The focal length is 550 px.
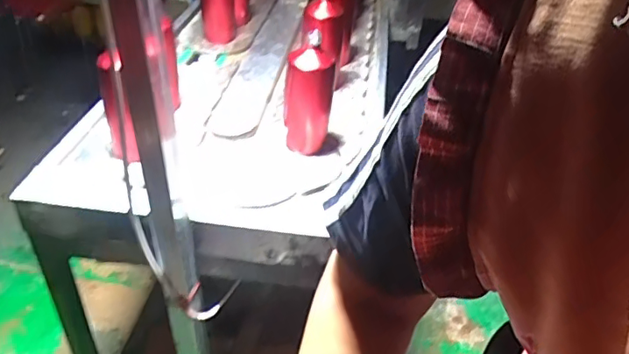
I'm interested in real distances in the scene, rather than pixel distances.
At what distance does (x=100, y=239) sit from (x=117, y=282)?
771 mm

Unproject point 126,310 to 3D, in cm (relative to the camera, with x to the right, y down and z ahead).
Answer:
(-52.3, 37.2, 154.4)

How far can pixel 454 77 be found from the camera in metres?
0.234

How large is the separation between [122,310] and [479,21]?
1503mm

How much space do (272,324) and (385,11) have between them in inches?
35.89

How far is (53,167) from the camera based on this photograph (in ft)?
3.144

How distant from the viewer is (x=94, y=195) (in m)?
1.038

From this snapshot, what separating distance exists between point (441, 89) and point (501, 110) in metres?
0.026

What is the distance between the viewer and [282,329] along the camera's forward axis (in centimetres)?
137.4

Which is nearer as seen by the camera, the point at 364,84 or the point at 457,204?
the point at 457,204

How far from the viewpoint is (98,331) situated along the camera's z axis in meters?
1.503

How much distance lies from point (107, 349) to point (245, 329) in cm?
44.0

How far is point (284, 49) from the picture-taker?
1.303m

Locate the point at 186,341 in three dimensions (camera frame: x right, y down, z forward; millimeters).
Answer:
(-210, 268, 906)

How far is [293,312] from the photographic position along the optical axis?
1.387 m

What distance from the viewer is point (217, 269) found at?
863 mm

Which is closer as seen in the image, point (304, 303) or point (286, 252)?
point (286, 252)

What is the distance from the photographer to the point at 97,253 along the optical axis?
0.868 meters

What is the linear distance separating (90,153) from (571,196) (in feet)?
2.898

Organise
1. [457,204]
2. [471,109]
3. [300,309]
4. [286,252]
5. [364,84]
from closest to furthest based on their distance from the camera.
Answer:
1. [471,109]
2. [457,204]
3. [286,252]
4. [364,84]
5. [300,309]

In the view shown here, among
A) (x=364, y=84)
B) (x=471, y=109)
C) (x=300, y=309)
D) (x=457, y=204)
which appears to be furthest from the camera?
(x=300, y=309)

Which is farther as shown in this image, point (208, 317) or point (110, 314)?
point (110, 314)

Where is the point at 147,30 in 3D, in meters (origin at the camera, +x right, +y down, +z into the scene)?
(-0.239, -0.210, 0.795)
